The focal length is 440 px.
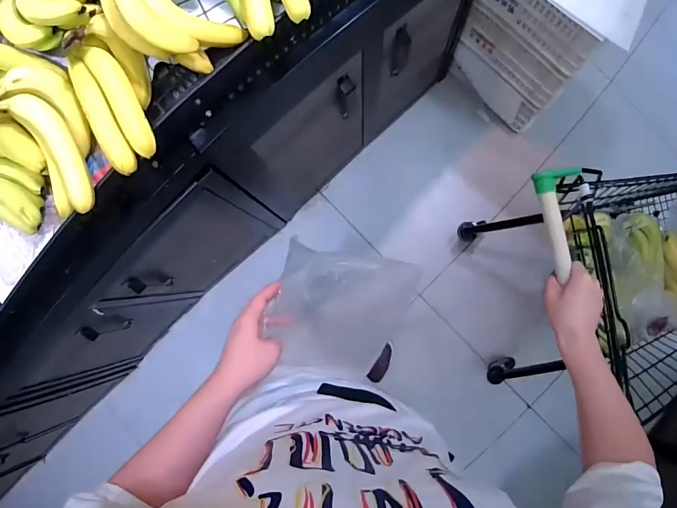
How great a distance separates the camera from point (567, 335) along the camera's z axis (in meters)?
0.506

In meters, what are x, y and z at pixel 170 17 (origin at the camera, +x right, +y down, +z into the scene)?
(-0.232, -0.310, 0.500)

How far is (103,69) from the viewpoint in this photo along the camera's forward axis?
19.96 inches

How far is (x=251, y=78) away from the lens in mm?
669

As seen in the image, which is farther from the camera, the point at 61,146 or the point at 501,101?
the point at 501,101

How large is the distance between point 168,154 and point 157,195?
8.0cm

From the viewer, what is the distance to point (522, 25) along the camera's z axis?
3.357 feet

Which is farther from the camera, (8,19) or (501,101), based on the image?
(501,101)

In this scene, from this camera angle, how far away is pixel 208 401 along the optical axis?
0.458m

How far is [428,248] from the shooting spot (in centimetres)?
148.9

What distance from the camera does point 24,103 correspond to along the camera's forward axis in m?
0.481

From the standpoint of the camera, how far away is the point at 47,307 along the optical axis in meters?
0.692

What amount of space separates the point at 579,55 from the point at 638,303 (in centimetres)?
65.0

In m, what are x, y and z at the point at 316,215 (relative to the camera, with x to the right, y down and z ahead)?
(-0.080, -0.135, 1.559)

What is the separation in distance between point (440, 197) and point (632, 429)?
1.218 meters

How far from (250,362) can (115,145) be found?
0.333 metres

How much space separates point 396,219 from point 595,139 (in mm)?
970

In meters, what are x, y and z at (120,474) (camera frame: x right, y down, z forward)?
(-0.235, 0.249, 0.397)

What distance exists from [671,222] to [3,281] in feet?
4.953

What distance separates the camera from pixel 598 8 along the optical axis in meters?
0.808
